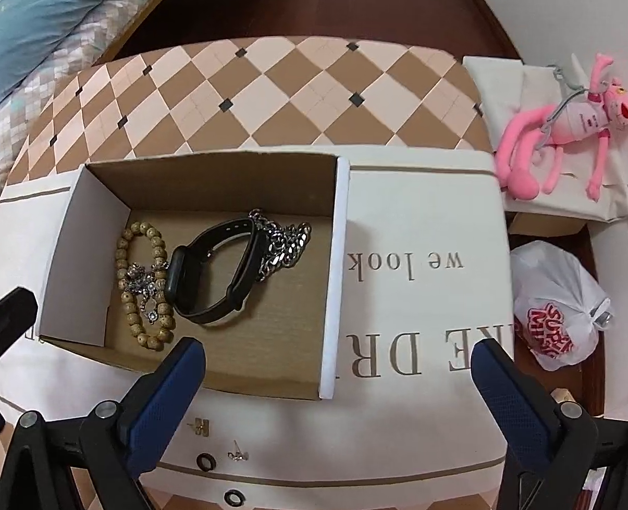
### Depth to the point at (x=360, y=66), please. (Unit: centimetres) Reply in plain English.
The point at (x=360, y=66) sits 28.2 cm from the camera.

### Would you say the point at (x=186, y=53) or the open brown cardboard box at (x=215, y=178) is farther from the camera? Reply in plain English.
Of the point at (x=186, y=53) and the open brown cardboard box at (x=215, y=178), the more remote from the camera is the point at (x=186, y=53).

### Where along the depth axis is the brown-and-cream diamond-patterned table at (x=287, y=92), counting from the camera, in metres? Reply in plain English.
In this image, the depth of the brown-and-cream diamond-patterned table at (x=287, y=92) is roughly 0.272 m.

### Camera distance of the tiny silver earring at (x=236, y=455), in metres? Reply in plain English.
The camera is separated from the tiny silver earring at (x=236, y=455) by 0.180 m.

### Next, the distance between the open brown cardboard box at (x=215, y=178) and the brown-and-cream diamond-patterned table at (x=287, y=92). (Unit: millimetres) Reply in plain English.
Between the open brown cardboard box at (x=215, y=178) and the brown-and-cream diamond-patterned table at (x=287, y=92), the distance is 135 mm.

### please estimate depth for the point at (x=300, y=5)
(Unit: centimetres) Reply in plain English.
The camera sees the point at (x=300, y=5) at a depth of 103.8 cm.

